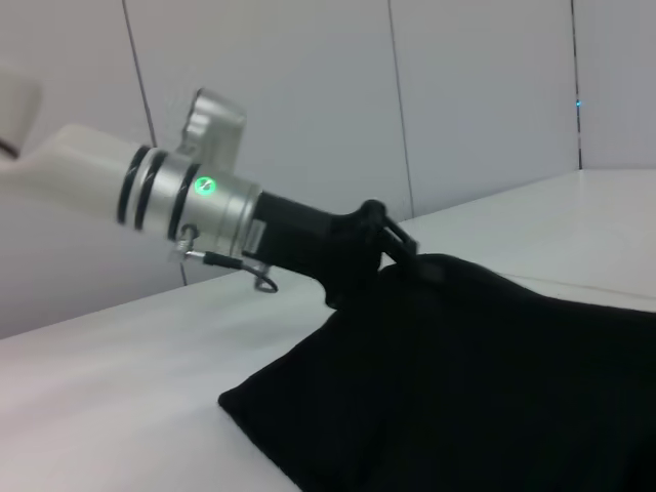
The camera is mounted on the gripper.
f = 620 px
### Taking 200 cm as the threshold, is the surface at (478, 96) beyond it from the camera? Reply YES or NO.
NO

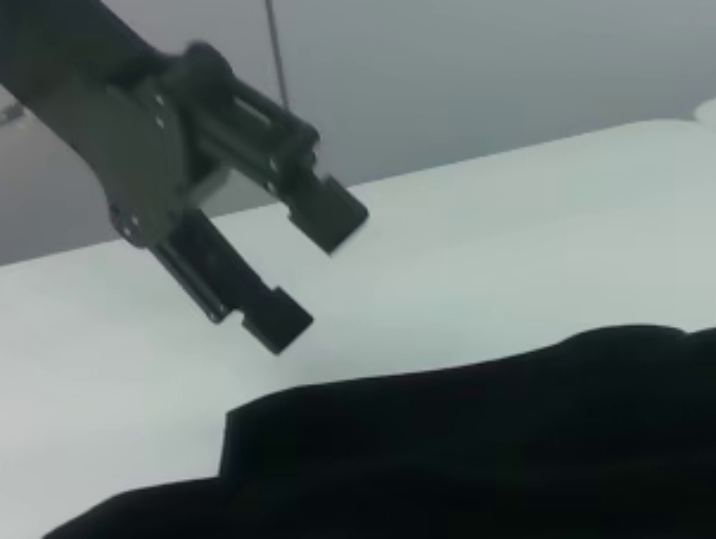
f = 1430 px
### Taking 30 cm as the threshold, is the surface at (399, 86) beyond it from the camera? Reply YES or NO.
YES

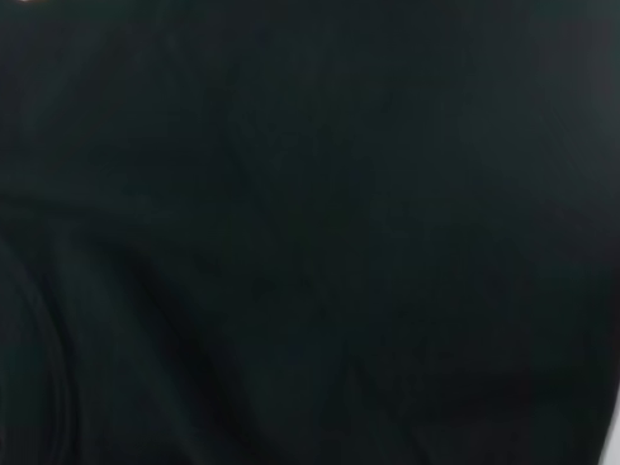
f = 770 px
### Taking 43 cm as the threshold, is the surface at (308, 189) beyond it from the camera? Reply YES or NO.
NO

